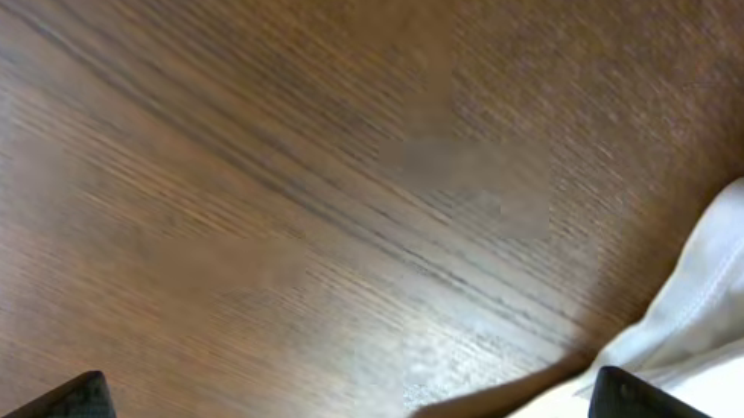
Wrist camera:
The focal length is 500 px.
The side offset from the fingertips to the white garment at <731, 342> works out to 13.8 cm right.
Ignoring sideways offset, the white garment at <731, 342> is ahead of the fingertips along the approach axis by 7.1 cm.
